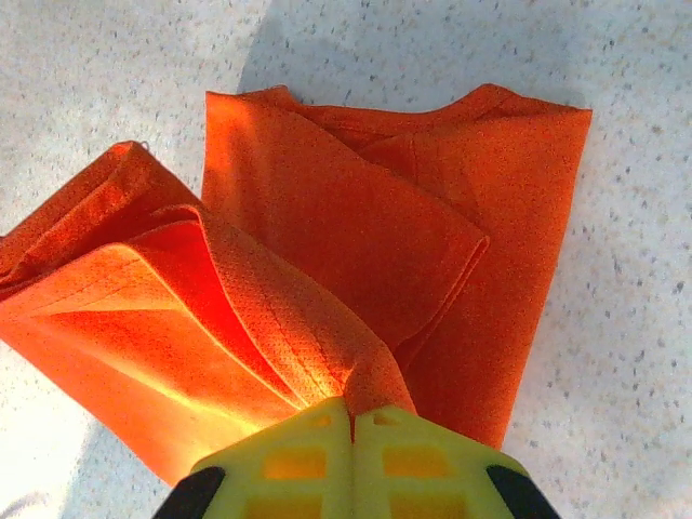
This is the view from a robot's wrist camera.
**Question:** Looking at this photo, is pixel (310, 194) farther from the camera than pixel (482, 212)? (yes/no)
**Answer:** Yes.

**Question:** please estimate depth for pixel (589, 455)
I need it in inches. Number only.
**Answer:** 7.9

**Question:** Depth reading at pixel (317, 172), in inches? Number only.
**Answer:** 10.0

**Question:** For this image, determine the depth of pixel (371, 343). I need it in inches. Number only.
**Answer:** 4.0

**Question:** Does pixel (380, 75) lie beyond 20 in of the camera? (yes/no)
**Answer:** No.

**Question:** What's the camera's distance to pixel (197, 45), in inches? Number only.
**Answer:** 12.8

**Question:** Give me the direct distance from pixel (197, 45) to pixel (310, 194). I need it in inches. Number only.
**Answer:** 6.7

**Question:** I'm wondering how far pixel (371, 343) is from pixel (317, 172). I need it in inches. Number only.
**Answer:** 6.8

